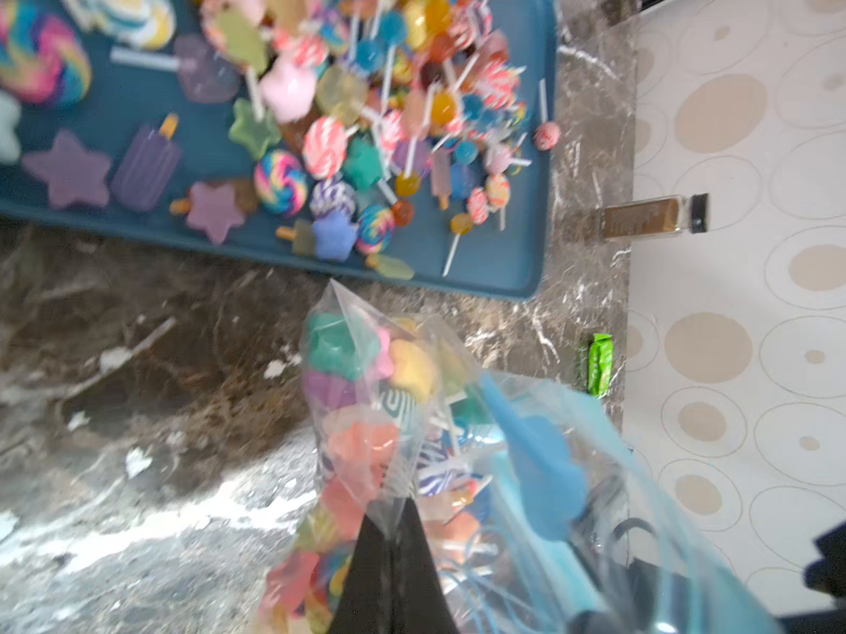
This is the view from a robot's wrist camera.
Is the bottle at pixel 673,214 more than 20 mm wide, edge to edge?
Yes
